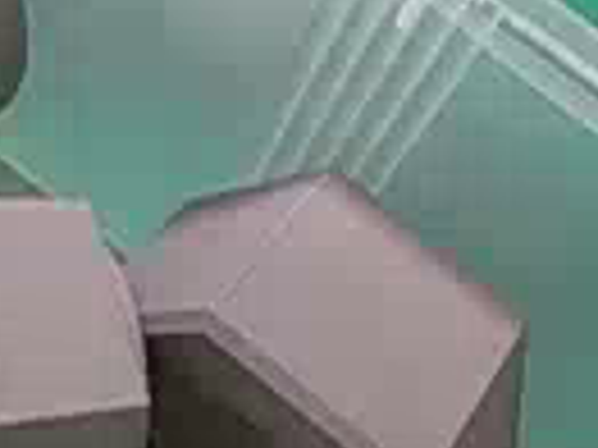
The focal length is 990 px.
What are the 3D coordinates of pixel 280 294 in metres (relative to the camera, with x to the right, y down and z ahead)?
(-0.004, 0.013, 0.184)

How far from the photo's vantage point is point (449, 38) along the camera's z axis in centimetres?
17.9

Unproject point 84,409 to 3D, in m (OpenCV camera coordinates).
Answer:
(-0.038, 0.033, 0.172)

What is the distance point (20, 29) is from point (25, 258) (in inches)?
3.00

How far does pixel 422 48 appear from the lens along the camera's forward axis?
0.183 meters

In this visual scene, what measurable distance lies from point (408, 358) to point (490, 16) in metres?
0.064

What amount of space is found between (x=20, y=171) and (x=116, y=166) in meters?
0.041

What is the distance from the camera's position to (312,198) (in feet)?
0.655

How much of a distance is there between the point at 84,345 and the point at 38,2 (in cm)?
9.6

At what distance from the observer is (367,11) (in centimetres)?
18.5

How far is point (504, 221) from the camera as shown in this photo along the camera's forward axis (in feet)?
0.654

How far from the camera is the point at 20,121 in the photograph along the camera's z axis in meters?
0.269

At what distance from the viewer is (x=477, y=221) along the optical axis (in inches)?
8.00

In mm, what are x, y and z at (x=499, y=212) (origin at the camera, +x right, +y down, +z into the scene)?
(40, -2, 198)

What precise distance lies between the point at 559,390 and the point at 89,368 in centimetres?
10.5

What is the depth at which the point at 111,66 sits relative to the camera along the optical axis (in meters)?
0.235

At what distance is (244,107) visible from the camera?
0.219 meters

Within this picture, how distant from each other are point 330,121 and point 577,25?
0.183 feet
